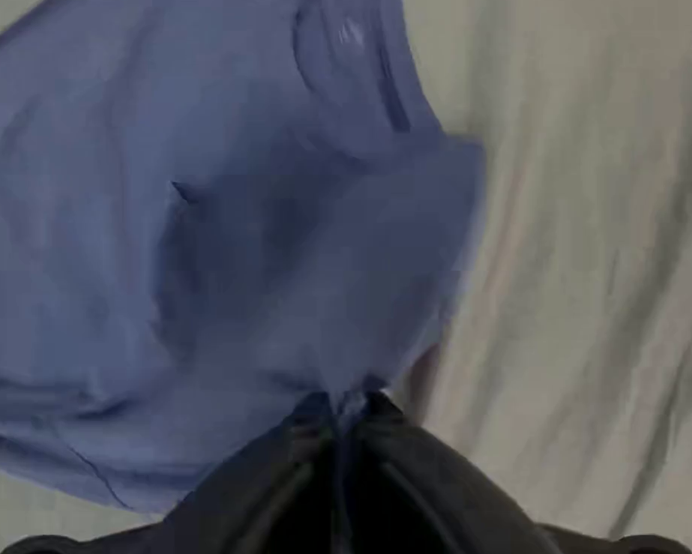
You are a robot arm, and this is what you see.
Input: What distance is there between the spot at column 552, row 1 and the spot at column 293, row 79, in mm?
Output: 163 millimeters.
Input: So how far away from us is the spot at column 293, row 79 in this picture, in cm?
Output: 22.2 centimeters.
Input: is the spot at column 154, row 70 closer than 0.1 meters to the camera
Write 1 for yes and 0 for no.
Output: 0
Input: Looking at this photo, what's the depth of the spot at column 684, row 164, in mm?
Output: 162 millimeters.
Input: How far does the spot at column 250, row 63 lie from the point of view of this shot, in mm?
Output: 233 millimeters.
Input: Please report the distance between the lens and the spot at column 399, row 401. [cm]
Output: 18.0 centimeters.
